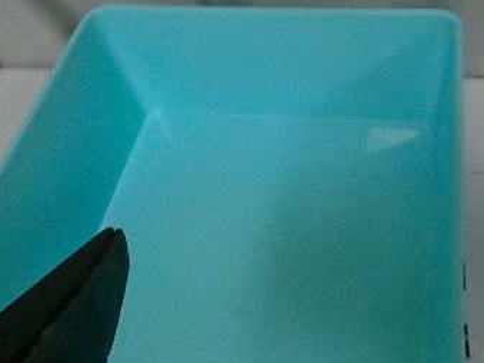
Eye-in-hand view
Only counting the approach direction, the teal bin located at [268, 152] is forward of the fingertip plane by 27.2 cm.
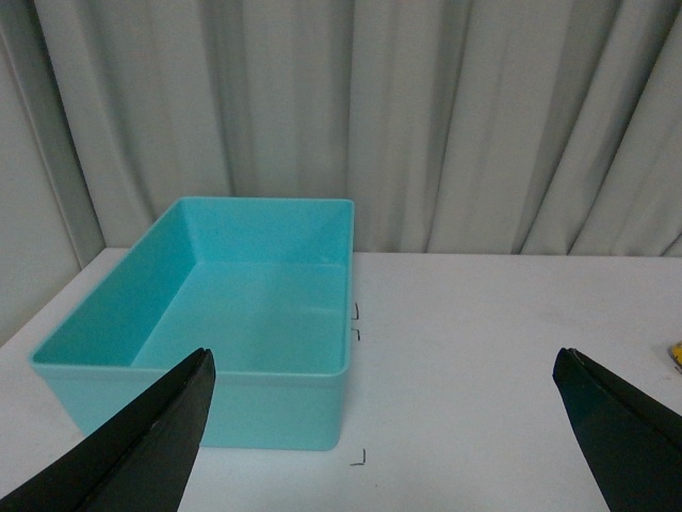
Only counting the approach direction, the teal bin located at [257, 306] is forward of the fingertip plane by 35.4 cm.
